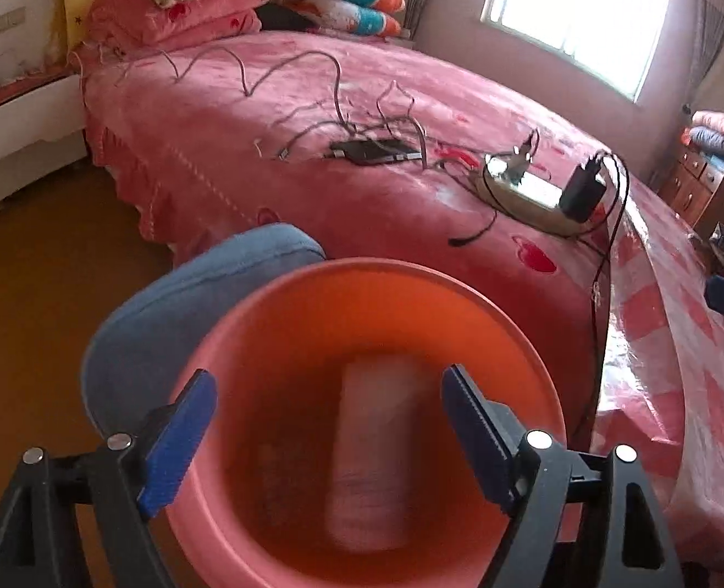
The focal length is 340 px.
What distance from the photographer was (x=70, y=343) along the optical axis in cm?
55.9

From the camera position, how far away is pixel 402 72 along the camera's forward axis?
0.894 metres

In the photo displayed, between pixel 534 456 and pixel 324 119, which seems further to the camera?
pixel 324 119

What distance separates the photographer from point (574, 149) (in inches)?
31.01

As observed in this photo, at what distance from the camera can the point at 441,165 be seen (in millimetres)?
440

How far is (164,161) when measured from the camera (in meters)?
0.480

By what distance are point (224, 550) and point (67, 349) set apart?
771 millimetres

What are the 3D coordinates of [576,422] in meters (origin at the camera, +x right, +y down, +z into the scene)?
(0.188, 0.110, 0.233)

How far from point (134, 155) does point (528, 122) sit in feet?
3.425

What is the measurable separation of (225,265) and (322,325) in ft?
0.282

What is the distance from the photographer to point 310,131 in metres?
0.416

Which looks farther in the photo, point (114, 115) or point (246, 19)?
point (246, 19)

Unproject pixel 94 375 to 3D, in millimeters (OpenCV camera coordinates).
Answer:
(-170, 55, 162)

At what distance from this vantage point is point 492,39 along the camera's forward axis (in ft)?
6.468

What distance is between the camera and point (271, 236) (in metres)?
0.269

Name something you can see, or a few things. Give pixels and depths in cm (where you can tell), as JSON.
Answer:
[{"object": "pink bin", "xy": [522, 345], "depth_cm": 20.5}, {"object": "blurred carton", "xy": [372, 451]}]

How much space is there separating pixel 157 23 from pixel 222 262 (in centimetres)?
111.6
